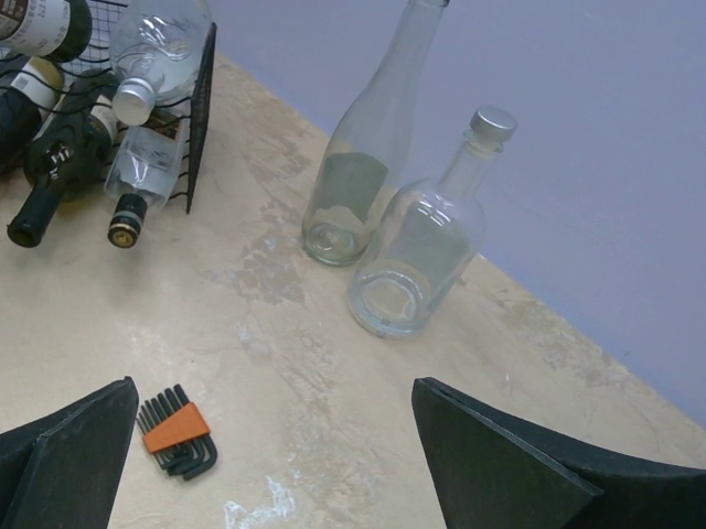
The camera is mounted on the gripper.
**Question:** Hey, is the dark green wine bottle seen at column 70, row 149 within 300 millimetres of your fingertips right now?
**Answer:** no

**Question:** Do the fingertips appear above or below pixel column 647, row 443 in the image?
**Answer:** above

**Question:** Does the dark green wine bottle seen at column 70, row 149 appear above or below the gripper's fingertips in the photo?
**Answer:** above

